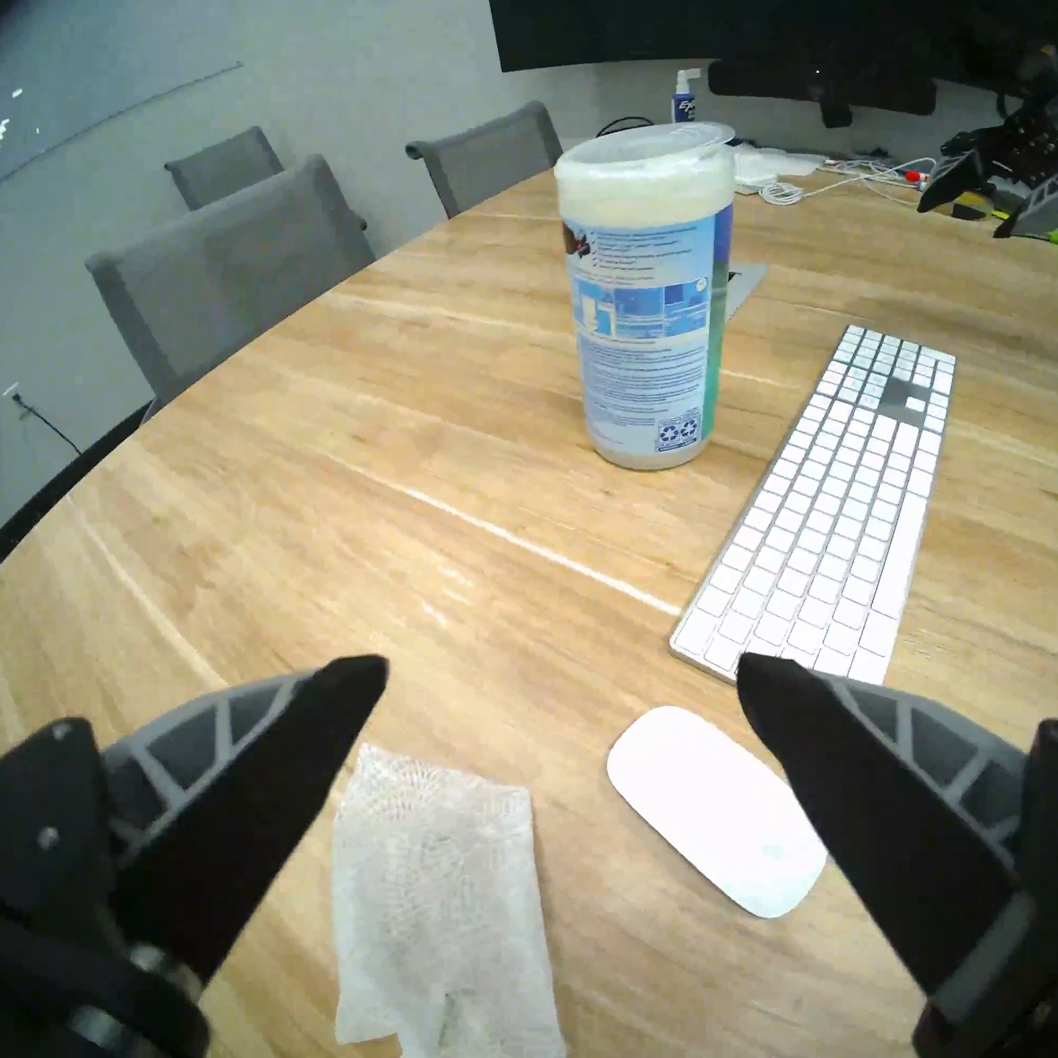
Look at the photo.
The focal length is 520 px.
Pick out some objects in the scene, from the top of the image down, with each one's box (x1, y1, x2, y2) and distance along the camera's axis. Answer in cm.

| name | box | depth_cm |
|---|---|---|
| blue spray bottle | [672, 68, 701, 123] | 97.2 |
| gray mesh chair | [405, 101, 563, 217] | 99.2 |
| plastic wipes canister | [555, 123, 734, 469] | 26.5 |
| gray mesh chair | [164, 126, 284, 211] | 169.9 |
| gray mesh chair | [85, 155, 375, 404] | 77.1 |
| white cable | [758, 157, 938, 206] | 89.9 |
| white computer keyboard | [670, 327, 955, 683] | 32.1 |
| white computer mouse | [607, 706, 827, 918] | 22.4 |

